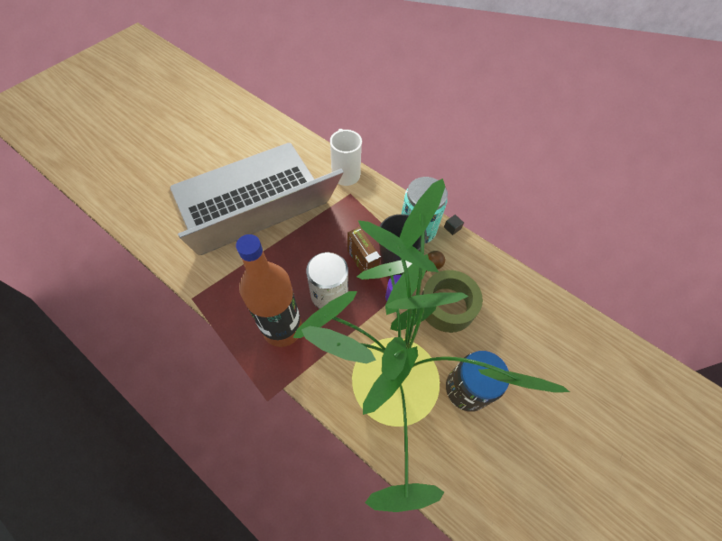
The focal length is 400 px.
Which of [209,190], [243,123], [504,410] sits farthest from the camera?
[243,123]

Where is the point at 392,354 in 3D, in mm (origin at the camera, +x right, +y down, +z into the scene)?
(32, 88, 414)

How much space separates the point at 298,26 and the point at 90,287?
1845 millimetres

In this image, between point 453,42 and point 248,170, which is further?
point 453,42

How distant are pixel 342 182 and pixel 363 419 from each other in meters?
0.52

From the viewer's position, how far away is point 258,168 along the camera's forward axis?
940 millimetres

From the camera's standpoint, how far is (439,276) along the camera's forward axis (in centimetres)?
77.5

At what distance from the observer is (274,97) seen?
2051 millimetres

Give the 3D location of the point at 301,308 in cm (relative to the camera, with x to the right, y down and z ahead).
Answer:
(-11.7, 7.6, 78.5)

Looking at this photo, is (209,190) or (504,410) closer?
(504,410)

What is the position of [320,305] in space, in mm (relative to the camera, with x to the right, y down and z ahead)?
(-77, 66, 760)

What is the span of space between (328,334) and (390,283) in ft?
1.08

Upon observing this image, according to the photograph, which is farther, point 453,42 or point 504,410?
point 453,42

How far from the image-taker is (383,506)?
400 millimetres

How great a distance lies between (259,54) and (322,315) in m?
2.22

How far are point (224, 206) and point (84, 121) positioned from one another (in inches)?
19.06

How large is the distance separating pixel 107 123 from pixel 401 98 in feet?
4.79

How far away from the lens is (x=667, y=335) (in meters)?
1.49

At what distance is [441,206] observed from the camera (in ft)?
2.51

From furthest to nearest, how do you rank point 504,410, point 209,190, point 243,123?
1. point 243,123
2. point 209,190
3. point 504,410

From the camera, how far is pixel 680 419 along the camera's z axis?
27.81 inches

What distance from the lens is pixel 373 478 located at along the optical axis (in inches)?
48.64

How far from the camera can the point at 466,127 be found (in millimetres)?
1989
